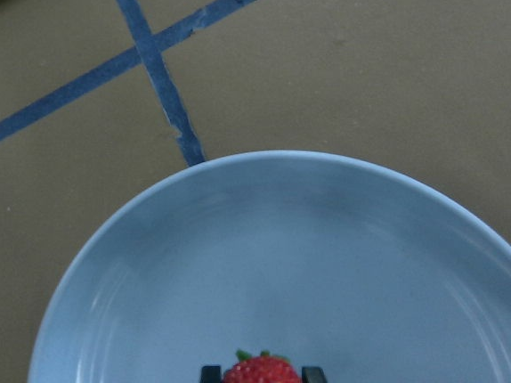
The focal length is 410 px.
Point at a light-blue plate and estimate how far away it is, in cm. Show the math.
Pixel: (329, 262)
Opposite edges: (270, 151), (270, 349)
Span in pixels = 349 − 151 = 198 px
Physical span ≈ 8.1 cm
Distance = focal length × physical span / span in pixels = 410 × 8.1 / 198 = 16.8 cm
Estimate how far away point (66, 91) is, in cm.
20.7
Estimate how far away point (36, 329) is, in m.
0.195
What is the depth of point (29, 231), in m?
0.202
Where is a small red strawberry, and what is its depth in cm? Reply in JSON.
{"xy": [264, 369], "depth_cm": 13.8}
